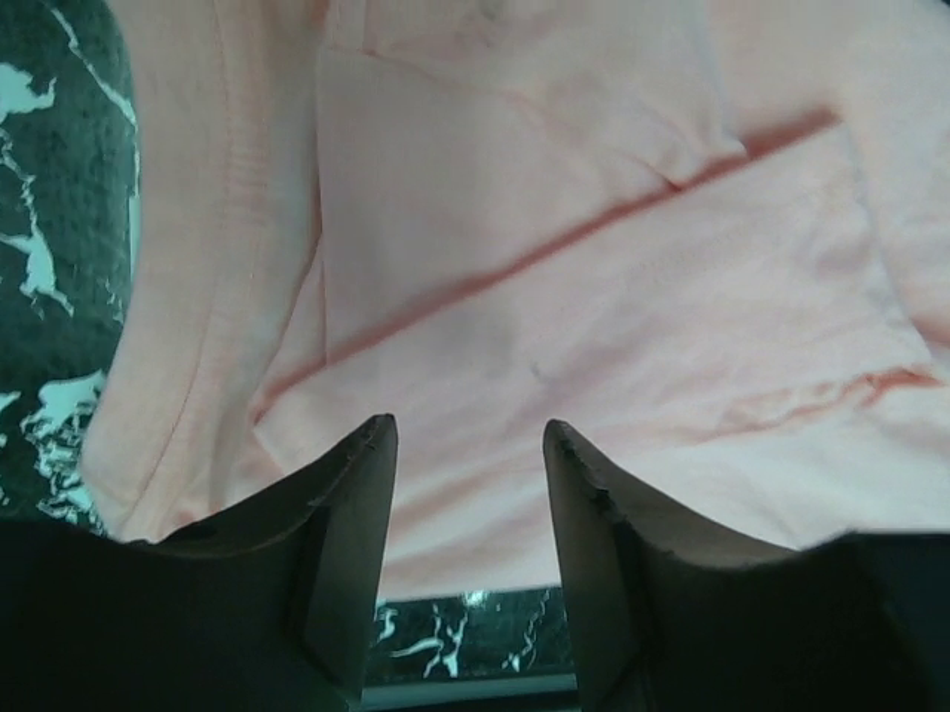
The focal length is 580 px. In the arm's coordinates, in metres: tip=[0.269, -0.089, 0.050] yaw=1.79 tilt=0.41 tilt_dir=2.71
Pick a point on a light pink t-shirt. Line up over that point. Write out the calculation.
Light pink t-shirt: at (647, 223)
Where the gripper would land: (439, 360)
Error right in the image: about 0.063 m
Error up in the image: about 0.041 m
Image right, in the arm's axes = (cos(yaw), sin(yaw)) = (cos(1.79), sin(1.79)) = (-0.217, 0.976)
Image up, in the arm's axes = (-sin(yaw), cos(yaw)) = (-0.976, -0.217)
Move = error right * image right + error up * image up = 0.063 * (-0.217, 0.976) + 0.041 * (-0.976, -0.217) = (-0.054, 0.053) m
New position = tip + move = (0.269, -0.089) + (-0.054, 0.053) = (0.215, -0.036) m
Length of the move = sqrt((-0.054)^2 + 0.053^2) = 0.076 m
Lined up before the move (within 0.02 m)? 0.076 >= 0.02, so no
